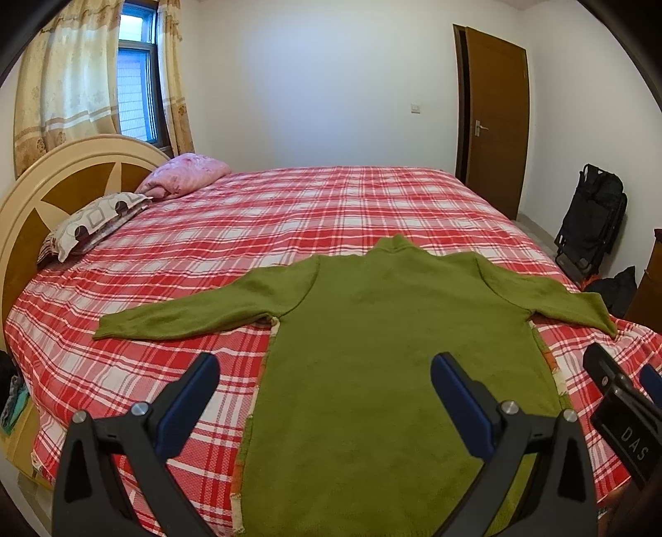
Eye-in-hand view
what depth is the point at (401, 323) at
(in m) 0.339 m
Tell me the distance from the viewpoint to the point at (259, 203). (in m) 0.848 m
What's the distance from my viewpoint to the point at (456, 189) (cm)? 88.8 cm
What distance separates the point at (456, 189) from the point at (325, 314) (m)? 0.868 m
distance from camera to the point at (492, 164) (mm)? 1879 mm
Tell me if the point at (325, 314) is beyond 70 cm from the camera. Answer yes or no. no
